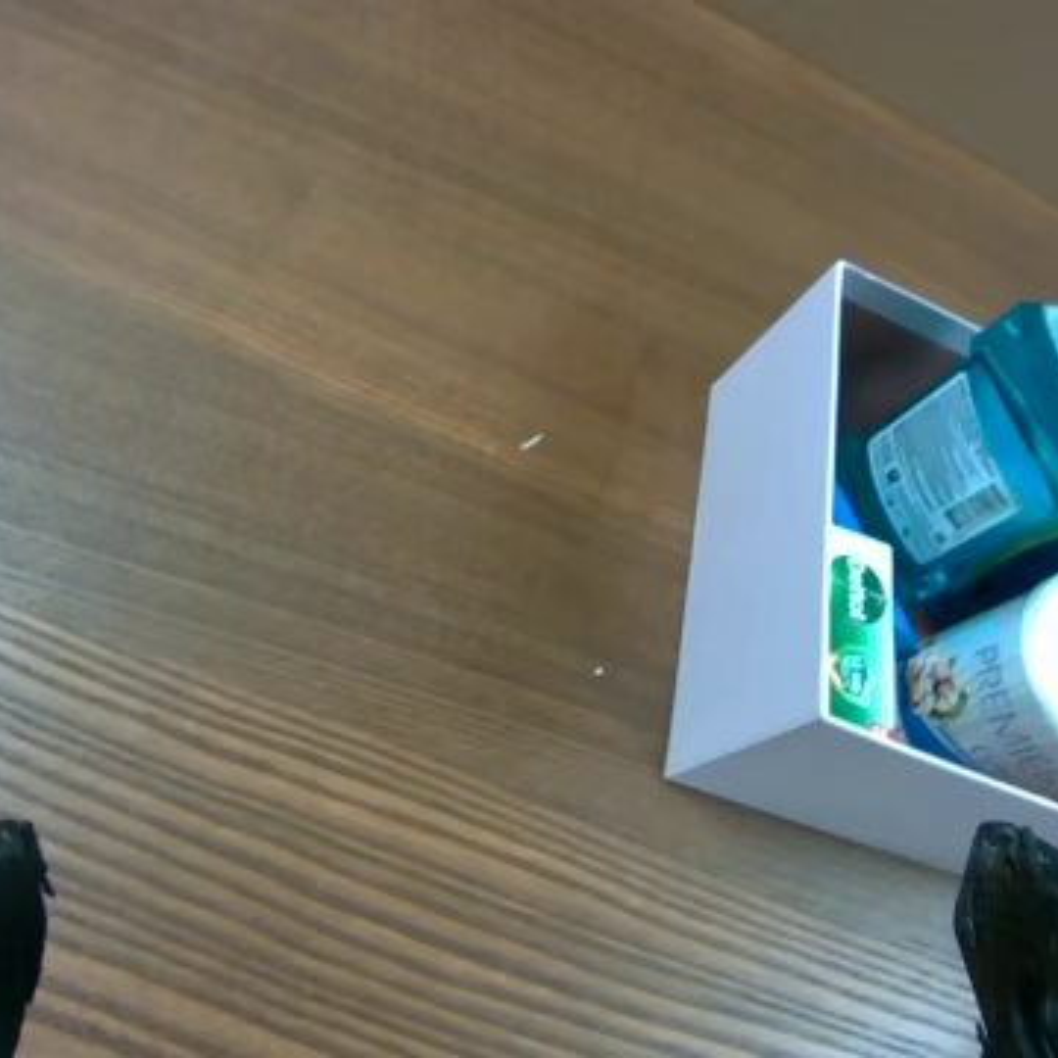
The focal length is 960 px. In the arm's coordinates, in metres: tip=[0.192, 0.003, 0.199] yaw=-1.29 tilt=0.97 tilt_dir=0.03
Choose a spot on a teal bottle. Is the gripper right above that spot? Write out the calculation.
Teal bottle: pixel (997, 465)
Going straight down, the gripper lands at: (241, 960)
Gap right in the image ≈ 0.233 m
Gap up in the image ≈ 0.165 m
Image right, in the arm's axes = (cos(yaw), sin(yaw)) = (cos(-1.29), sin(-1.29)) = (0.277, -0.961)
Image up, in the arm's axes = (-sin(yaw), cos(yaw)) = (0.961, 0.277)
Move = gap right · image right + gap up · image up = 0.233 · (0.277, -0.961) + 0.165 · (0.961, 0.277) = (0.223, -0.178) m
Target = tip + move = (0.192, 0.003) + (0.223, -0.178) = (0.415, -0.175) m
Distance to move = √(0.223² + (-0.178)²) = 0.285 m
Lined up (within 0.02 m)? 0.285 ≥ 0.02, so no
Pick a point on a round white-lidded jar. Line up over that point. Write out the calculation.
Round white-lidded jar: pixel (1056, 689)
Going straight down, the gripper lands at: (241, 960)
Gap right in the image ≈ 0.255 m
Gap up in the image ≈ 0.089 m
Image right, in the arm's axes = (cos(yaw), sin(yaw)) = (cos(-1.29), sin(-1.29)) = (0.277, -0.961)
Image up, in the arm's axes = (-sin(yaw), cos(yaw)) = (0.961, 0.277)
Move = gap right · image right + gap up · image up = 0.255 · (0.277, -0.961) + 0.089 · (0.961, 0.277) = (0.156, -0.220) m
Target = tip + move = (0.192, 0.003) + (0.156, -0.220) = (0.348, -0.217) m
Distance to move = √(0.156² + (-0.220)²) = 0.270 m
Already lined up (within 0.02 m)? 0.270 ≥ 0.02, so no
